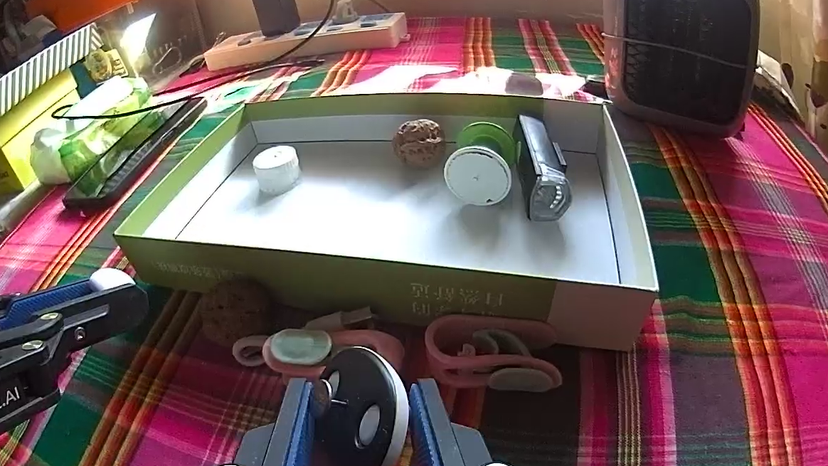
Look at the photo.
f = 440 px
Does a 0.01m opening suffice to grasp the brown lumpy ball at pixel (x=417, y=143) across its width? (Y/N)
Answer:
N
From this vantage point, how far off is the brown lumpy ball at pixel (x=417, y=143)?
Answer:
approximately 23.0cm
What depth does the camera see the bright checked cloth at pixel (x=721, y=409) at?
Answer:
approximately 11.8cm
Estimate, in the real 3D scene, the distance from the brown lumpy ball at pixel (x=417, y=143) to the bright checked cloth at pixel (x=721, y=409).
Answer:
approximately 19.8cm
